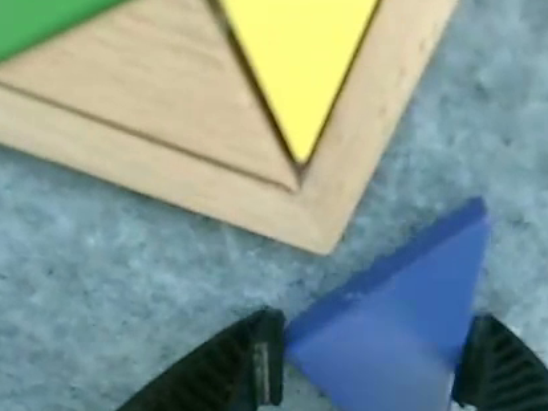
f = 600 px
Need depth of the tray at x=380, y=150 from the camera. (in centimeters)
9.2 centimeters

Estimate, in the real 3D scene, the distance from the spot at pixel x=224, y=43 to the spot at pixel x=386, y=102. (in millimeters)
25 millimeters

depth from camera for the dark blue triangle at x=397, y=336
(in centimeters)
10.3 centimeters

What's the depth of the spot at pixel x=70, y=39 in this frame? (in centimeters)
8.8 centimeters

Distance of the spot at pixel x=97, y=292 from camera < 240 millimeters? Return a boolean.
true

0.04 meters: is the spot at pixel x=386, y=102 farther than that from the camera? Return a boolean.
true

